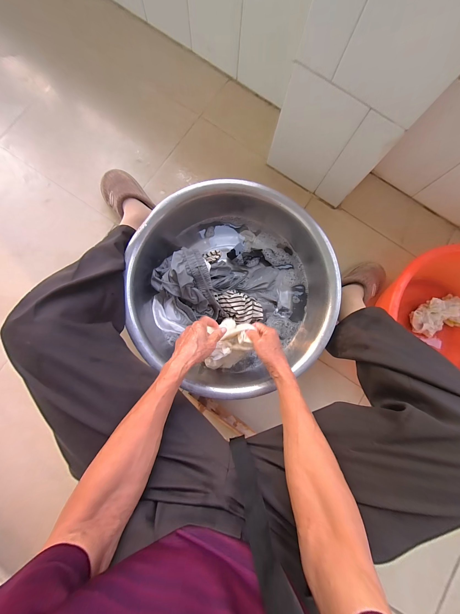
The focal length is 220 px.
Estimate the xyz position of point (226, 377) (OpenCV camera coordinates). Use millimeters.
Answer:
(-10, 208, 647)

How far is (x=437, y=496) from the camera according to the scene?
0.949ft

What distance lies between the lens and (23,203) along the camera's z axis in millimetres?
737

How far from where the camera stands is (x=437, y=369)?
38.8cm

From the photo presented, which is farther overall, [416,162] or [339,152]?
[416,162]

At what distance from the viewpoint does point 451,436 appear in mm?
294

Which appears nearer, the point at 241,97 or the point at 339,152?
the point at 339,152

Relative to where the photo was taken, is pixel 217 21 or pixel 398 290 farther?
pixel 217 21

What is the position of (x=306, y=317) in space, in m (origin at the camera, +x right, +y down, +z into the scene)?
(0.234, 0.033, 0.663)

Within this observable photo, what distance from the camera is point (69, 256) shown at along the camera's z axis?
767mm

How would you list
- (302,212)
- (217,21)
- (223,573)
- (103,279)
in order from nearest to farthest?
(223,573)
(103,279)
(302,212)
(217,21)

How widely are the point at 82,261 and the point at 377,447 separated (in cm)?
67.0

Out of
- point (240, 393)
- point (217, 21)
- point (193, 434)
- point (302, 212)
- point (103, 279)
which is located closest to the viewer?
point (193, 434)

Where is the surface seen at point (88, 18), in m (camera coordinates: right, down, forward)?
(-0.549, -1.116, 0.844)

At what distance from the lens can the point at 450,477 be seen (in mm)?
285

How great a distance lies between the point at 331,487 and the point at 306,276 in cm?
53.9

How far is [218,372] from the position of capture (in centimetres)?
64.8

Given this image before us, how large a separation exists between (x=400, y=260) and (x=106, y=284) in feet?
3.081

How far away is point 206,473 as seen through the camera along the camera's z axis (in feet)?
1.224

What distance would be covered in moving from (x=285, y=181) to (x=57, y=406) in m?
0.901

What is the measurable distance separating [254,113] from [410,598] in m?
1.765

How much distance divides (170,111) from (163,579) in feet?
3.857

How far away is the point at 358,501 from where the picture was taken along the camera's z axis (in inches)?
12.85
